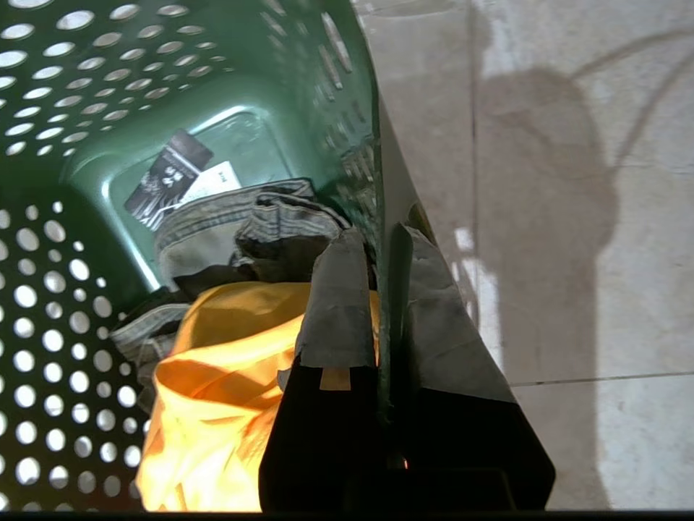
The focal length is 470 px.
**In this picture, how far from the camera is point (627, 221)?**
The camera is 17.4 inches from point (627, 221).

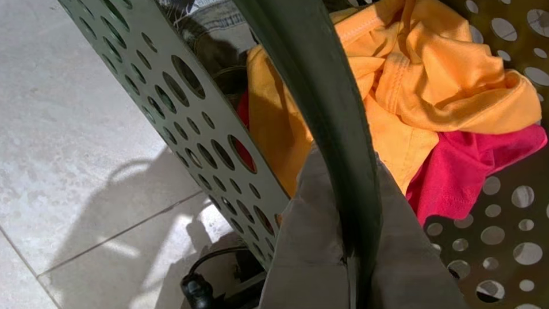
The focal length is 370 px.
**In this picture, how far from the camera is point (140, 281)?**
The camera is 25.8 inches from point (140, 281).

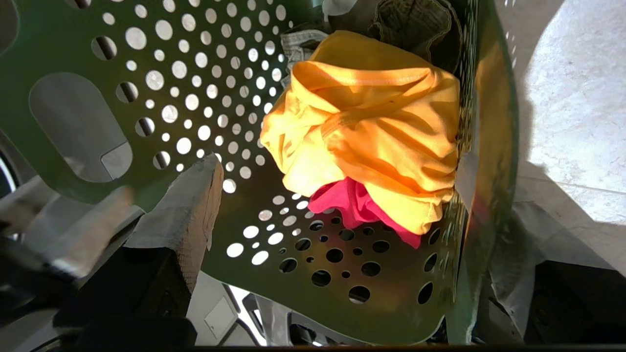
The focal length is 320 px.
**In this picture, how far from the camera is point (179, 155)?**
The camera is 13.9 inches from point (179, 155).

